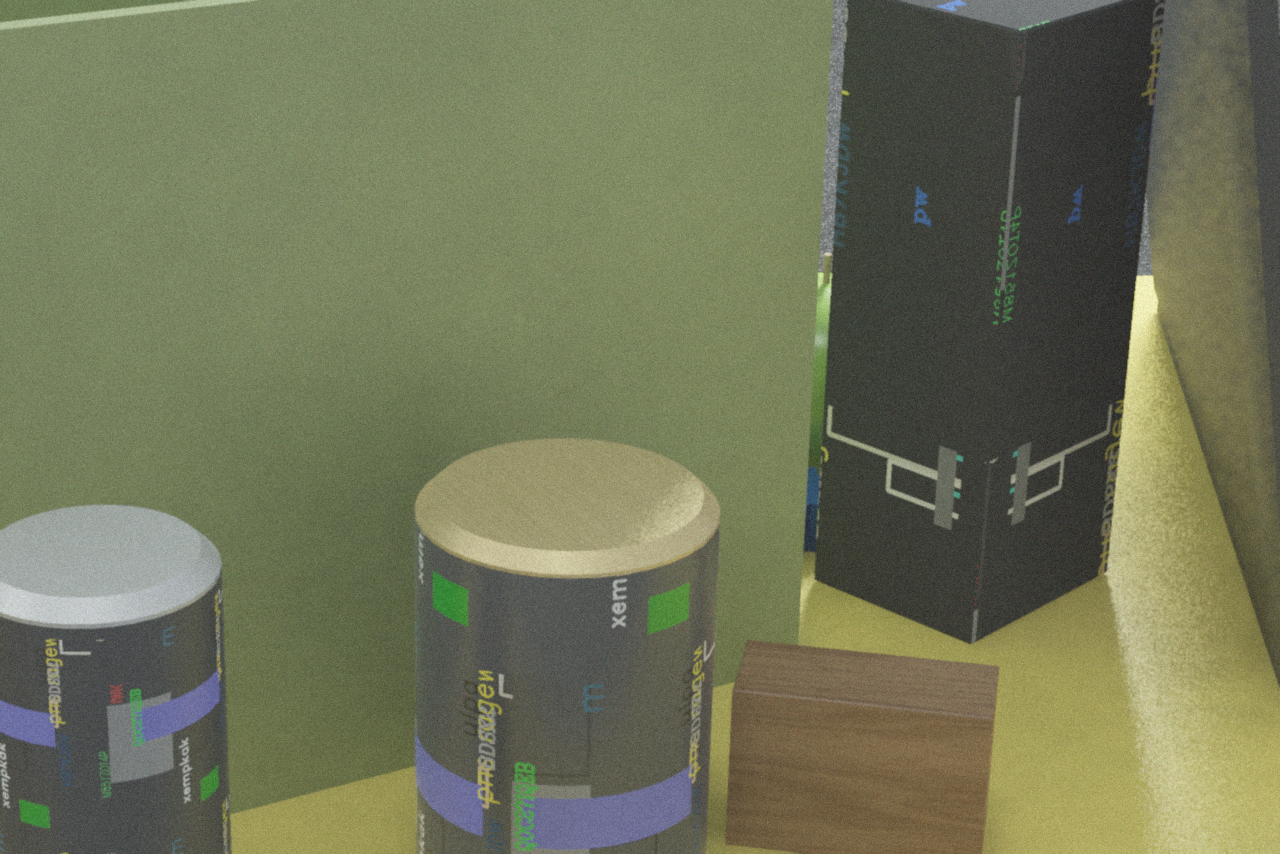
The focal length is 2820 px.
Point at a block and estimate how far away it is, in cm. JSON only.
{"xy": [859, 752], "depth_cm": 72.5}
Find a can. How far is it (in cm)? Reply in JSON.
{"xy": [564, 652], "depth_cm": 65.6}
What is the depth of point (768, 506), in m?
0.809
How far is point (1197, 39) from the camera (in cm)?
85.7
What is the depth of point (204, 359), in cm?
69.8
